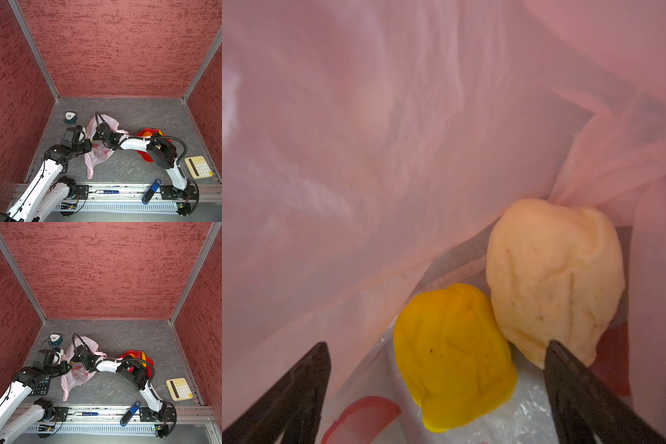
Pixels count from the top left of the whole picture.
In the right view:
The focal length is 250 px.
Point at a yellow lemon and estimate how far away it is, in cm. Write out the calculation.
Pixel: (451, 357)
Edges: (402, 377), (501, 333)
Apparent size = √((501 - 402)² + (377 - 333)²) = 108 px
Actual size ≈ 6.5 cm
Distance from the camera = focal length · actual size / apparent size = 250 · 6.5 / 108 = 15.0 cm
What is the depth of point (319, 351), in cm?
8.9
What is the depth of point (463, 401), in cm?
13.8
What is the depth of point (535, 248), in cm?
13.0
